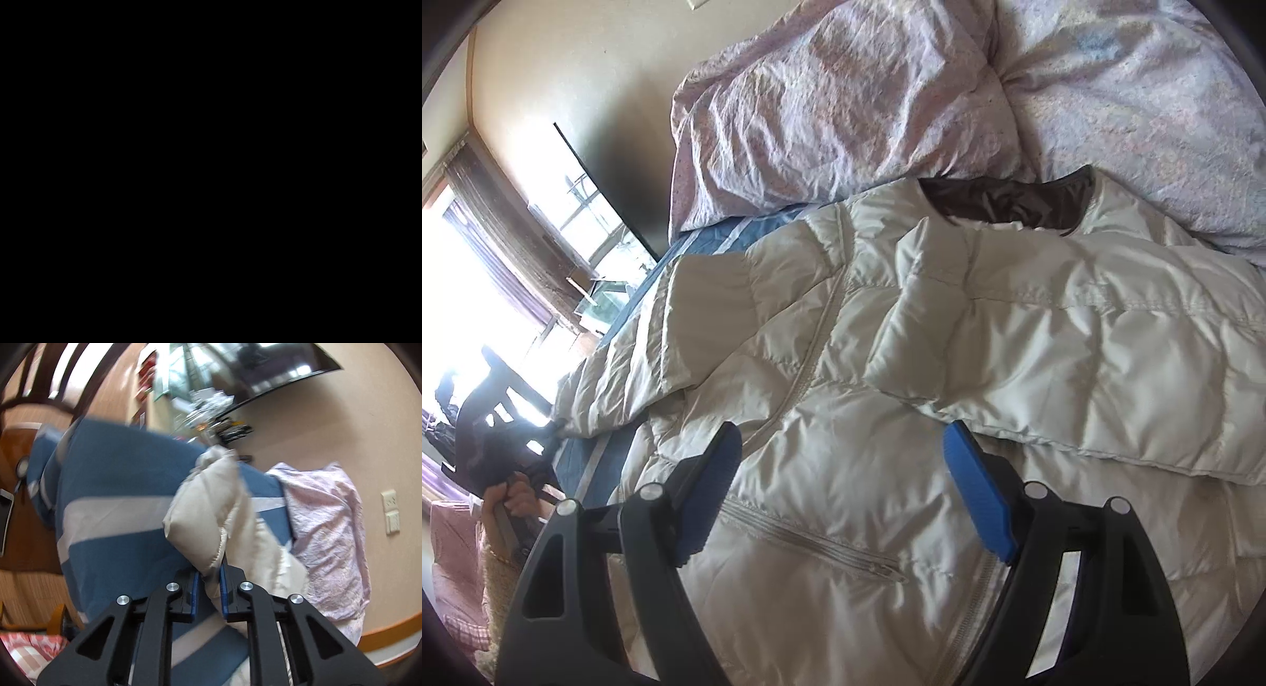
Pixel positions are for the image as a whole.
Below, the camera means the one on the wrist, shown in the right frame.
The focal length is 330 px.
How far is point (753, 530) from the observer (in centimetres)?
15.7

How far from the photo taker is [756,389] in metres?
0.23

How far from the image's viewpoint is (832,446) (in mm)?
171

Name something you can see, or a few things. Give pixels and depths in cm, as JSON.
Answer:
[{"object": "cream puffer jacket", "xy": [950, 401], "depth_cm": 17.7}]

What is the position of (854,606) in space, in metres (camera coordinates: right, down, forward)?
(0.006, 0.129, 0.121)

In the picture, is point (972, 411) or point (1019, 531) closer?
point (1019, 531)

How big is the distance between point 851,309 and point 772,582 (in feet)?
0.66

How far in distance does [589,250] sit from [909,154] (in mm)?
3427

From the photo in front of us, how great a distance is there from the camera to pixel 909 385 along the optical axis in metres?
0.18

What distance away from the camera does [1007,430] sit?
0.15 meters

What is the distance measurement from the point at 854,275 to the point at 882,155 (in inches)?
6.16

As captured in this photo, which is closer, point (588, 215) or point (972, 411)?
point (972, 411)

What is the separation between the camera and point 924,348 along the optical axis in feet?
0.58

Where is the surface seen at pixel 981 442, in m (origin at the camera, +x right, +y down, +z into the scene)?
(0.075, 0.053, 0.158)

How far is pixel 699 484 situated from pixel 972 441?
0.08 metres

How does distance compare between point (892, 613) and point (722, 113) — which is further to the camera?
point (722, 113)

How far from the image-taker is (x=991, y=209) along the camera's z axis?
27.0cm

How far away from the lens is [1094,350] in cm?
14.1
